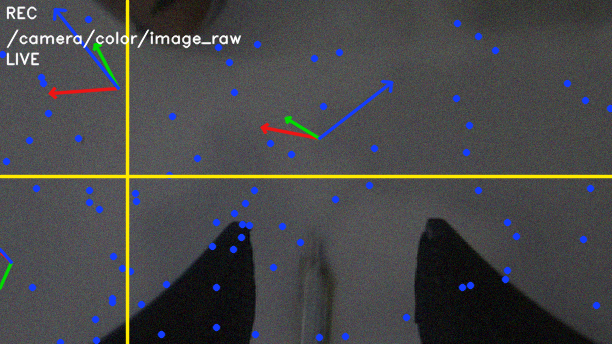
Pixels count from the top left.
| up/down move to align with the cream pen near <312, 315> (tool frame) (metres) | down 0.093 |
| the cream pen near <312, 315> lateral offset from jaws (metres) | left 0.008 |
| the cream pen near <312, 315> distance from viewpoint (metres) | 0.224 |
